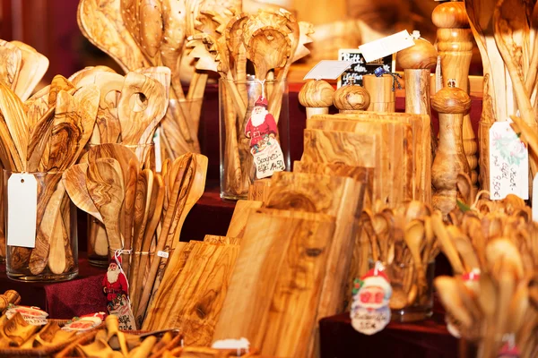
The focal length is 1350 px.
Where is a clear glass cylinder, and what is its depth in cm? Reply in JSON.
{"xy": [99, 226], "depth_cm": 227.4}
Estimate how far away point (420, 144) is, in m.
1.952
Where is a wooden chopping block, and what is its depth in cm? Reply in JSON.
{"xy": [417, 144], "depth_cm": 194.3}
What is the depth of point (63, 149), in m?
2.131
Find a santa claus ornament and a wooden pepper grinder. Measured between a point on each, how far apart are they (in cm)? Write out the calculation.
Santa claus ornament: pixel (264, 140), depth: about 222.2 cm
Wooden pepper grinder: pixel (449, 146), depth: about 206.1 cm
Offset in the image plane: about 28.5 cm
Depth offset = 222.2 - 206.1 = 16.1 cm
Distance = sqrt(offset in the image plane^2 + depth offset^2) = sqrt(28.5^2 + 16.1^2) = 32.7 cm
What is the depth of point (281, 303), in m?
1.811
